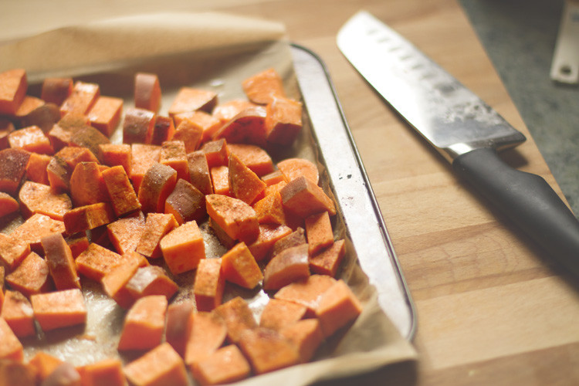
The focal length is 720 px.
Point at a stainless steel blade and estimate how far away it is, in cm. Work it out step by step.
Position in the image: (422, 89)
Endpoints: (343, 26), (502, 148)
Size in pixels = √((502 - 343)² + (148 - 26)²) = 200 px
Actual size ≈ 12.6 cm
Depth = focal length · actual size / size in pixels = 720 · 12.6 / 200 = 45.4 cm
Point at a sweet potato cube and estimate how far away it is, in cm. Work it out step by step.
Position in the image: (268, 350)
Endpoints: (239, 340), (299, 361)
Size in pixels = √((299 - 239)² + (361 - 340)²) = 64 px
Actual size ≈ 3.0 cm
Depth = focal length · actual size / size in pixels = 720 · 3.0 / 64 = 33.8 cm
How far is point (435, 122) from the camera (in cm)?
43.8
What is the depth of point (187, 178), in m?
0.42
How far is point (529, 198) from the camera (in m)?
0.39
